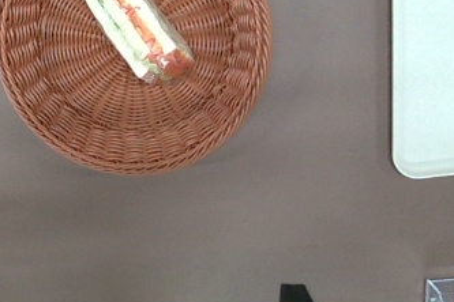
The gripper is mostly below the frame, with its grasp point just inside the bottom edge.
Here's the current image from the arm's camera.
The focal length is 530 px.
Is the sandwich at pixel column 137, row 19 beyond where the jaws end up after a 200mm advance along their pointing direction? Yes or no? Yes.
